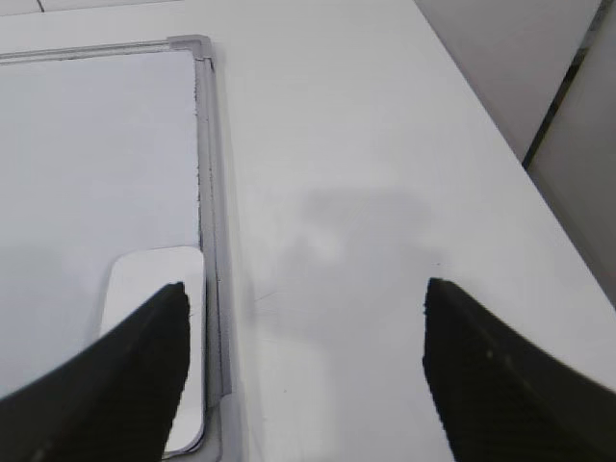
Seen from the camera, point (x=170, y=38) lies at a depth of 53 centimeters.
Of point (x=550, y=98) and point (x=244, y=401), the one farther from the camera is point (x=550, y=98).
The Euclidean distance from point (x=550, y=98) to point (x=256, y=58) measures 62 centimeters.
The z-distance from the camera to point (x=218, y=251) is 35 centimeters.
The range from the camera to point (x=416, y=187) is 41 centimeters.
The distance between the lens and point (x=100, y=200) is 39 centimeters.
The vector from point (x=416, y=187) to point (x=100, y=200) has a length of 27 centimeters.
